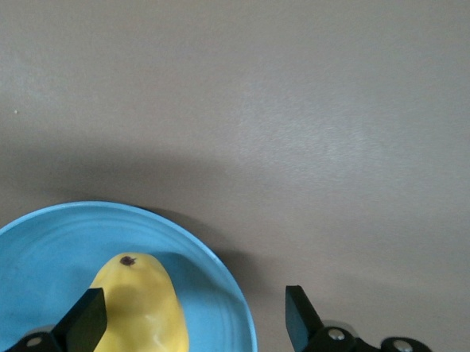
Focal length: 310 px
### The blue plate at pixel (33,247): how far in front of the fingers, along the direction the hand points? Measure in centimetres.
3.5 centimetres.

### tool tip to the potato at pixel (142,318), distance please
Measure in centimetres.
3.0 centimetres.

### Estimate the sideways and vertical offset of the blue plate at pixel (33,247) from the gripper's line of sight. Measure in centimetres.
10.7 centimetres left, 2.0 centimetres up.

